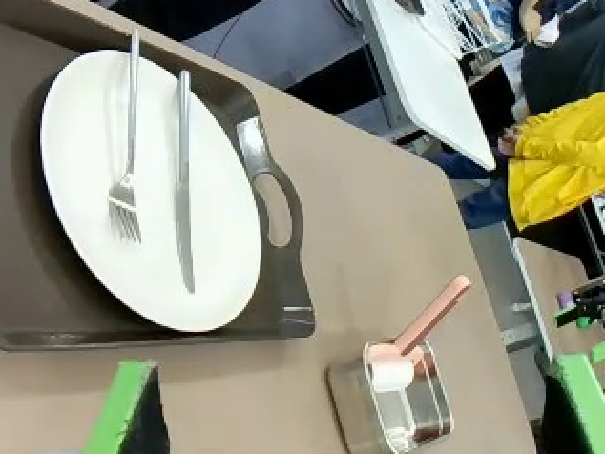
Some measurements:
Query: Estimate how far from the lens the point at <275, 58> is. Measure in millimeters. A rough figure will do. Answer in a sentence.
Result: From where the picture was taken, the point at <275, 58> is about 2776 mm away.
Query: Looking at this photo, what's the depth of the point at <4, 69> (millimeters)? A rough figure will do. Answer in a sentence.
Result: In this image, the depth of the point at <4, 69> is roughly 494 mm.
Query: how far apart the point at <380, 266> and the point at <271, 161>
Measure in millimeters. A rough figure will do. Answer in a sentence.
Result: The straight-line distance between the point at <380, 266> and the point at <271, 161> is 260 mm.
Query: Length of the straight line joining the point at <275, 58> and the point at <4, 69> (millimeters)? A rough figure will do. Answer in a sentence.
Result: A straight line from the point at <275, 58> to the point at <4, 69> would be 2355 mm long.
